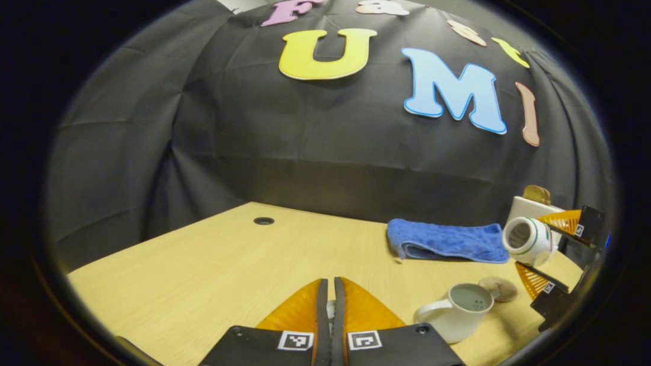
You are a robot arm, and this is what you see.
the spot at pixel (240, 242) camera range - 14.0 in
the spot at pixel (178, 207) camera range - 25.0 in
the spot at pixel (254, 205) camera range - 26.5 in
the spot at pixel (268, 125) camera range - 23.1 in
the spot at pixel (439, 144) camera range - 19.4 in
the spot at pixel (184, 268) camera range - 8.4 in
